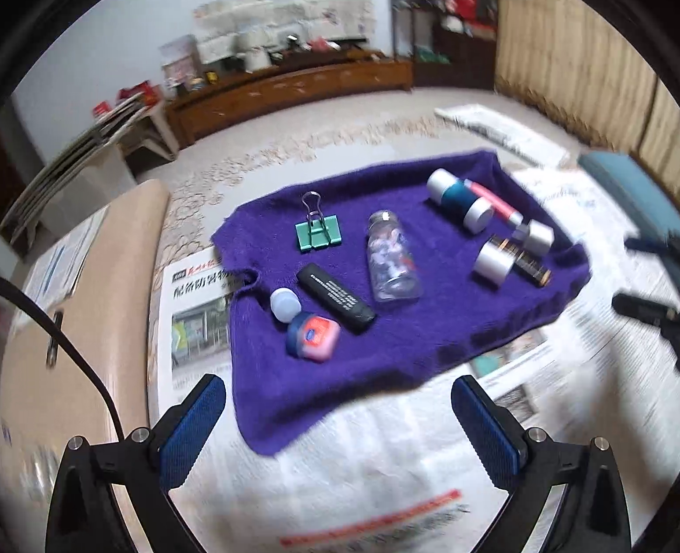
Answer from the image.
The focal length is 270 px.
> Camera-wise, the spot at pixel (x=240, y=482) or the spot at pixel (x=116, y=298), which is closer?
The nearer one is the spot at pixel (x=240, y=482).
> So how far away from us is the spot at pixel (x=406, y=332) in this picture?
Roughly 20.6 centimeters.
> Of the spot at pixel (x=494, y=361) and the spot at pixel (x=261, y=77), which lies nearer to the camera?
The spot at pixel (x=494, y=361), I think.
